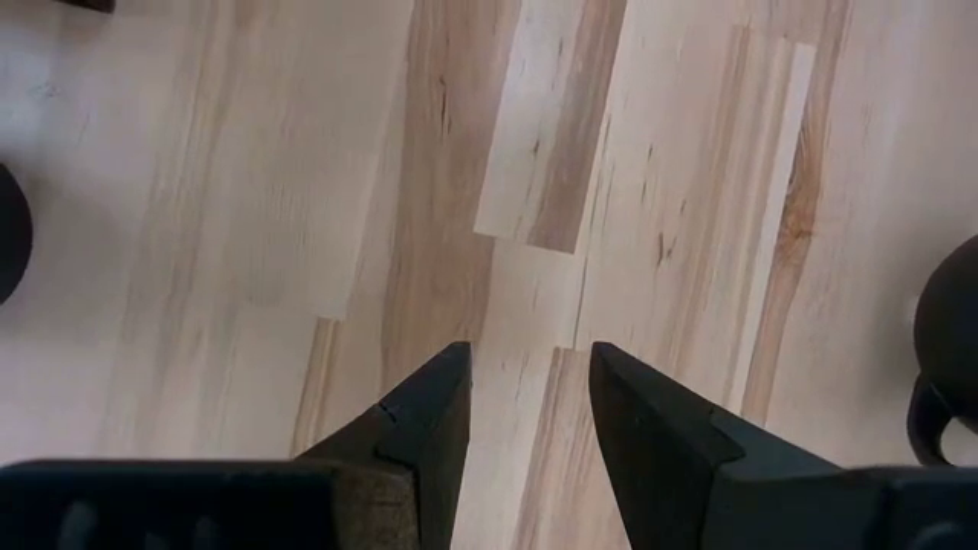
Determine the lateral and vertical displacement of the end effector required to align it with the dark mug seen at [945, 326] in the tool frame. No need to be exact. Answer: It's 17 centimeters right and 3 centimeters down.
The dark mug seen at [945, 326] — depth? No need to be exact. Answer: That's 19 centimeters.
